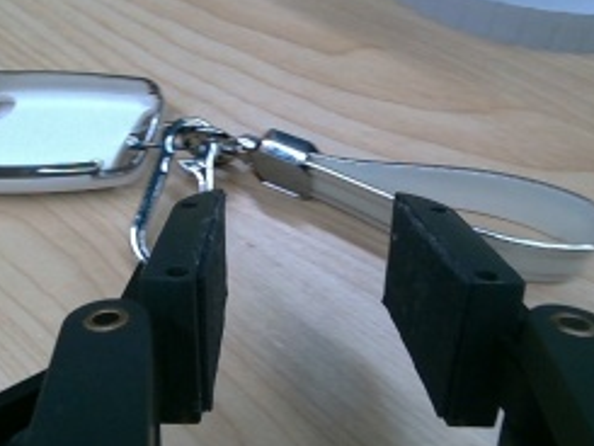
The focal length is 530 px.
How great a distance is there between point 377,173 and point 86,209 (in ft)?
0.276

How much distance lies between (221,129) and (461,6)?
0.094m

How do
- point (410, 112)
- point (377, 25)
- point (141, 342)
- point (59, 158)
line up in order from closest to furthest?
point (141, 342)
point (59, 158)
point (410, 112)
point (377, 25)

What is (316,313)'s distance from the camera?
13.3 centimetres

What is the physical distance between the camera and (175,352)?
73mm

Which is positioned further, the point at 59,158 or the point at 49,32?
the point at 49,32

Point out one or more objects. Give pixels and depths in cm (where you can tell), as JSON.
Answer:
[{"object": "ring", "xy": [185, 151]}, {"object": "strap", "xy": [478, 199], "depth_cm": 14.1}]

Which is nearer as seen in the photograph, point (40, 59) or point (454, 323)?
point (454, 323)

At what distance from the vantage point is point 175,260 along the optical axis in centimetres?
7.5

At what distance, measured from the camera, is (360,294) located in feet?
0.446

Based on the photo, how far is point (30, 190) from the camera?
0.488 ft

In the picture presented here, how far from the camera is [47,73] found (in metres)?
0.162

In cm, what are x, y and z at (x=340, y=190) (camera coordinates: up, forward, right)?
(0.9, 14.2, 1.1)

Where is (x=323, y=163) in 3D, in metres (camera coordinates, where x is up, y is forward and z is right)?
(0.016, 0.141, 0.007)

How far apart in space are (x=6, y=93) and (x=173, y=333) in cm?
13.0

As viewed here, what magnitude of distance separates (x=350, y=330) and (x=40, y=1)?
0.604ft

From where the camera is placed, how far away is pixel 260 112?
0.171 meters

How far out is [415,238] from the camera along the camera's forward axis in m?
0.090
